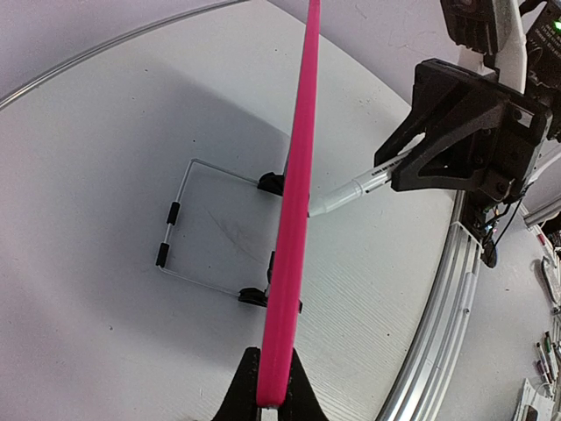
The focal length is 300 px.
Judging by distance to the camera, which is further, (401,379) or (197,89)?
(197,89)

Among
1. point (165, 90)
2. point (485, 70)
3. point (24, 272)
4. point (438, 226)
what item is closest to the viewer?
point (485, 70)

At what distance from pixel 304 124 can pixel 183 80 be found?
0.447 meters

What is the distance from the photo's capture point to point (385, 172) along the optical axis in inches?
5.61

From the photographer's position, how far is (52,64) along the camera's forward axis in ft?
1.283

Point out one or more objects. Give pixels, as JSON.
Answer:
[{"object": "wire stand", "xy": [173, 213]}]

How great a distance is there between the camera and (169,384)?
26.2 cm

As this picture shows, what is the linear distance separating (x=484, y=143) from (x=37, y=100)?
0.551 metres

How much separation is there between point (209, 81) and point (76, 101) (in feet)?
0.738

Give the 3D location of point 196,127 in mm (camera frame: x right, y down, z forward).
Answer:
(-113, -114, 422)

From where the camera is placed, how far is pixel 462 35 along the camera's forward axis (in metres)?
0.123

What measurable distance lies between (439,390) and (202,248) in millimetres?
406

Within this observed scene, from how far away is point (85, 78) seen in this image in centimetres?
39.4

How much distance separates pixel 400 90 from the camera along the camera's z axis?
70.5 centimetres

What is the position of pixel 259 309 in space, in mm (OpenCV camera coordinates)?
(-15, 122, 336)

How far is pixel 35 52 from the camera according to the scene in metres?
0.345

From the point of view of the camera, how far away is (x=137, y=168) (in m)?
0.360

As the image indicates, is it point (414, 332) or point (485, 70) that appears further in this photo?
point (414, 332)
